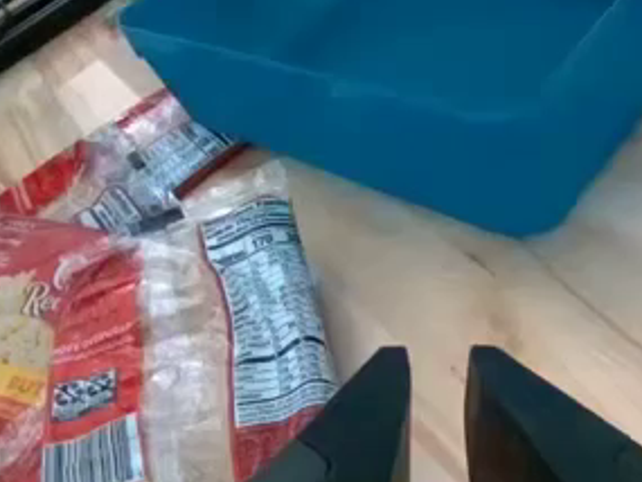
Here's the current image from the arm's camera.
Point (480, 156) or point (507, 237): which one is farther away from the camera?
=> Point (507, 237).
Less than 50 inches from the camera: is that where point (3, 100) is? True or false?
=> True.
Report the point-to-point distance between point (627, 251) and point (3, 100). I need it in inches.
=> 21 inches.
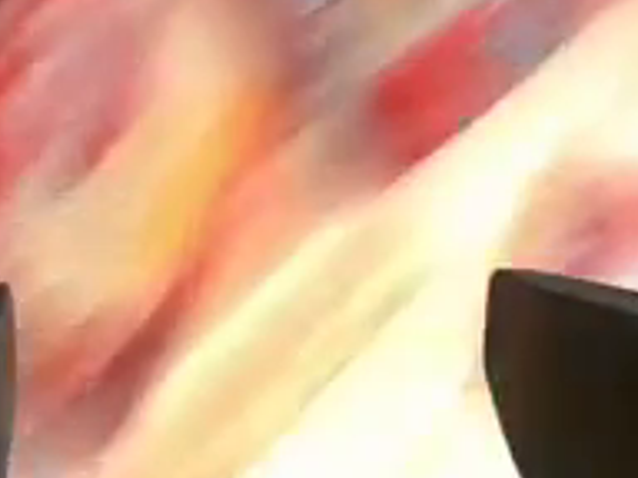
Point (609, 453) or point (197, 141): which one is farther away from the camera?
=> Point (197, 141).
Less than 20 inches from the camera: is that where point (350, 320) is? True or false?
=> True.
Report the point-to-point distance between point (58, 38) and point (197, 141). I need it in inches.
=> 2 inches.
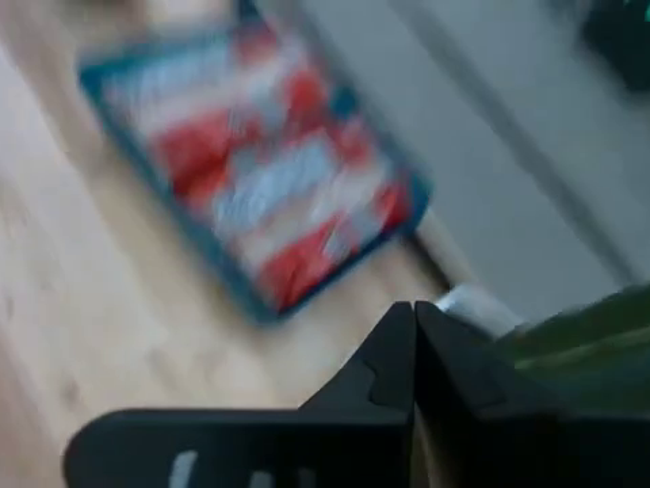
Less than 100 inches from the camera: is that where point (497, 69) is? True or false?
=> True.
Report the point-to-point distance between point (302, 157) and point (500, 187). I need it in inches.
=> 50 inches.
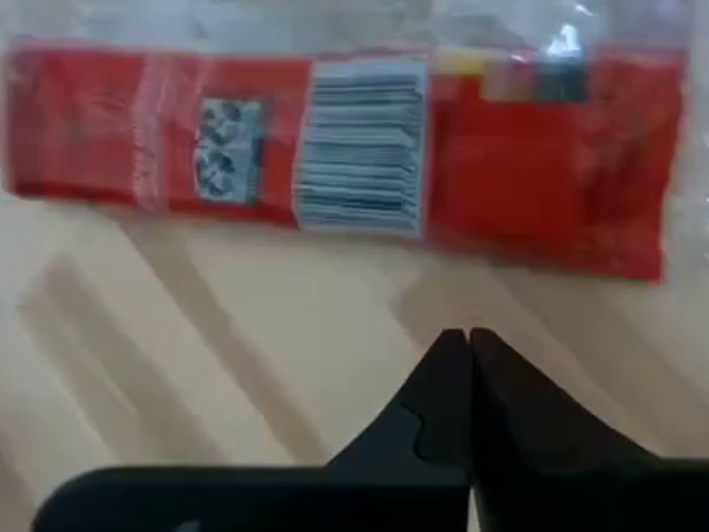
Less than 4 inches from the camera: is that where point (30, 250) is? True or false?
=> False.
Report the point-to-point distance between point (224, 6) and point (30, 250). I need it in inches.
=> 4 inches.
